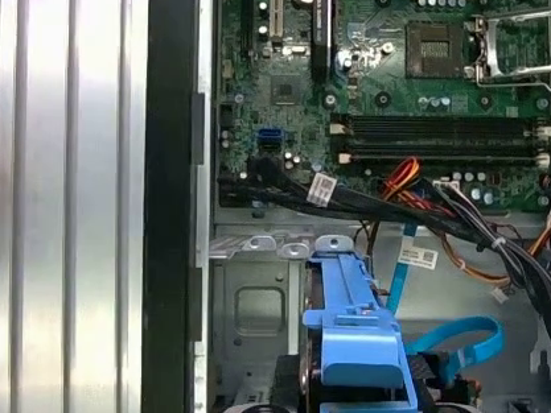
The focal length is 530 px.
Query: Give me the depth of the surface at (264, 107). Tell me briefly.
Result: Roughly 0.379 m.
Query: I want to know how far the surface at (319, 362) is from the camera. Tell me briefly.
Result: That's 0.126 m.
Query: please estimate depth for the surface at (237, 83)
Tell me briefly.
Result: 0.380 m.
